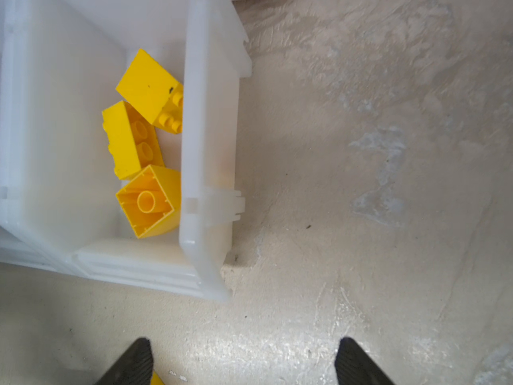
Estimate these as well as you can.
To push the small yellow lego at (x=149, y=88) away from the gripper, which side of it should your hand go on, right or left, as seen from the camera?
right
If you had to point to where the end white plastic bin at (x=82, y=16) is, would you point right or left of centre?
left
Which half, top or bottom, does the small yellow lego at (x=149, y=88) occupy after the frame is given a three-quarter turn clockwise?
bottom
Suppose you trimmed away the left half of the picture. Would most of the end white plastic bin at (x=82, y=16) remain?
no
